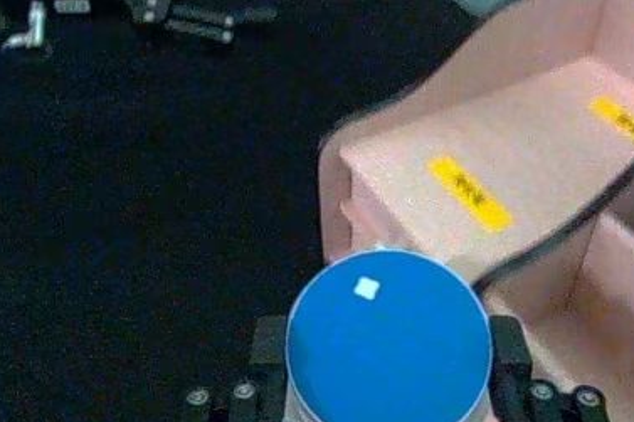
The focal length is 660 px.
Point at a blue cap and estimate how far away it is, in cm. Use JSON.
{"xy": [387, 353], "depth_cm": 15.1}
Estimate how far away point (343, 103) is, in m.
0.495
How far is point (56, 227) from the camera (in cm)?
39.5
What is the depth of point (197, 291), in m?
0.361
